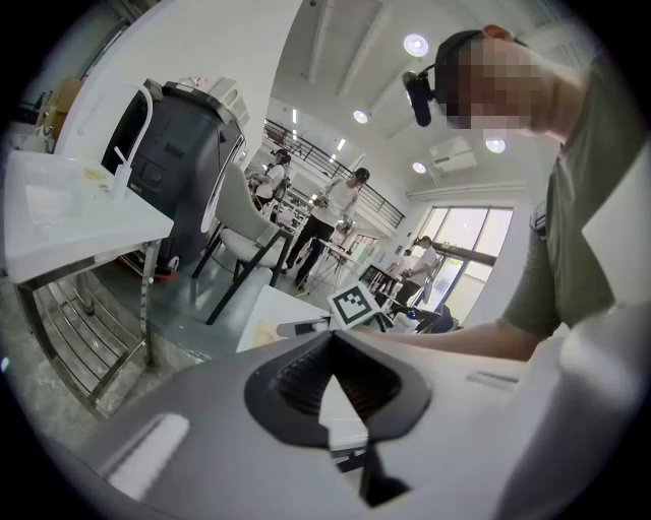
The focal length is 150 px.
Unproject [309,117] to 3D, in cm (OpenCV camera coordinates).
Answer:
(-75.5, -548.7, 463.3)

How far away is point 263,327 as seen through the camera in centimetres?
30.6

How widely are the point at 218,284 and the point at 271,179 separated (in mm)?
1633

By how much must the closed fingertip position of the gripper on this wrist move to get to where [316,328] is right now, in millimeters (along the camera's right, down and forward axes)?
(-30, 71, 148)

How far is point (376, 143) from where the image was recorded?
508.3 centimetres

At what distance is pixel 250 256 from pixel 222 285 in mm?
593

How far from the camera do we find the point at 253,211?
1.959ft

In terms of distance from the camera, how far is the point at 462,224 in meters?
4.21

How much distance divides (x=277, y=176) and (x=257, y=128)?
201.5cm

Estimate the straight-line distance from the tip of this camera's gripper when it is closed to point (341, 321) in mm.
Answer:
137

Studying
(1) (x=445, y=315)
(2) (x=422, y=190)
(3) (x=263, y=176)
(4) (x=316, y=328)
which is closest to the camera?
(4) (x=316, y=328)

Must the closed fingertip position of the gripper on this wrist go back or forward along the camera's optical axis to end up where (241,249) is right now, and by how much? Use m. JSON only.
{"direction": "forward", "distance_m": 0.581}

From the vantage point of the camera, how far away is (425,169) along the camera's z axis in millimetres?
4673

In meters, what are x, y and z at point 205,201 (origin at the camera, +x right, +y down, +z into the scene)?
(-0.816, -0.380, 0.818)

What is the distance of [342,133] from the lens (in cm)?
491.4

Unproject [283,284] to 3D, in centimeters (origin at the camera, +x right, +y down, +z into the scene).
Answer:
(-55.3, 31.6, 178.4)

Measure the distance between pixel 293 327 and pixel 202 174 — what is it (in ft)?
3.14

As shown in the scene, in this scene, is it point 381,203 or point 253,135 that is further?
point 381,203

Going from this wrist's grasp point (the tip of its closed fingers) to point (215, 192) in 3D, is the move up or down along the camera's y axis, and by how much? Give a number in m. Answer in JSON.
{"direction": "up", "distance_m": 0.519}

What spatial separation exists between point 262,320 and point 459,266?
5.40m

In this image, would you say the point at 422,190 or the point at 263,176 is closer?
the point at 263,176

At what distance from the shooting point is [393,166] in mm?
5524

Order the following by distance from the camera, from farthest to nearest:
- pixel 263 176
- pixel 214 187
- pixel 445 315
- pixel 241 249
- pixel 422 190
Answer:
pixel 422 190 → pixel 263 176 → pixel 445 315 → pixel 214 187 → pixel 241 249

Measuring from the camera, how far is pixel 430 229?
17.735ft

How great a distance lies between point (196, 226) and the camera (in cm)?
83.8

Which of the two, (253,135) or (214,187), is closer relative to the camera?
(214,187)

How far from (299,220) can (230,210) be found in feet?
16.19
